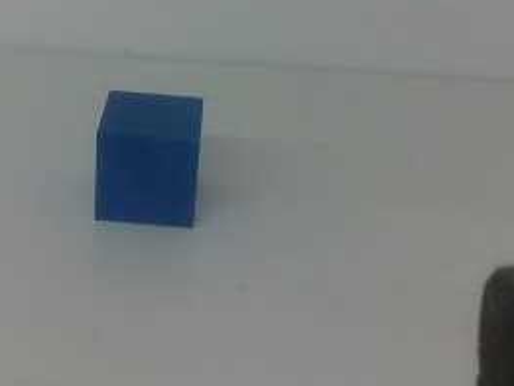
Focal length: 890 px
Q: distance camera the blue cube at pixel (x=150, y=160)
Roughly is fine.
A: 17 inches.
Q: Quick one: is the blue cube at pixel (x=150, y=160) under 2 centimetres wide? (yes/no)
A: No.
